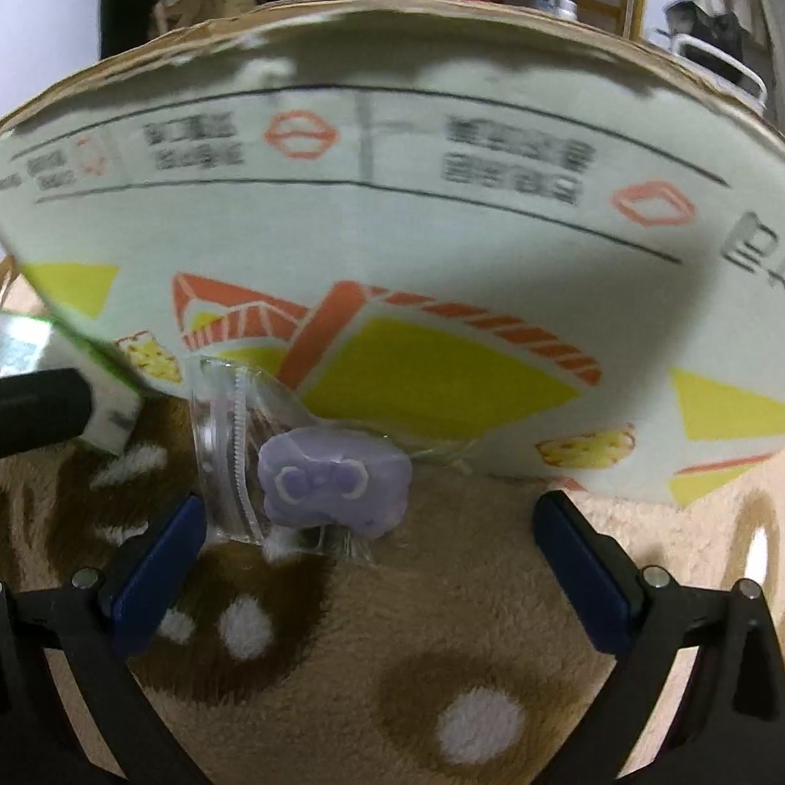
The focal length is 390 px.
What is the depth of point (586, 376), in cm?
6.2
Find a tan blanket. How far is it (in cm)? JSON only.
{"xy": [447, 660], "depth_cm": 8.9}
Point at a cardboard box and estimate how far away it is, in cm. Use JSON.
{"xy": [500, 228], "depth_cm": 4.3}
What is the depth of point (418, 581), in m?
0.102
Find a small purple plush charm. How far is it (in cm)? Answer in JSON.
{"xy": [317, 474], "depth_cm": 9.2}
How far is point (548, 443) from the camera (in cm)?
8.6
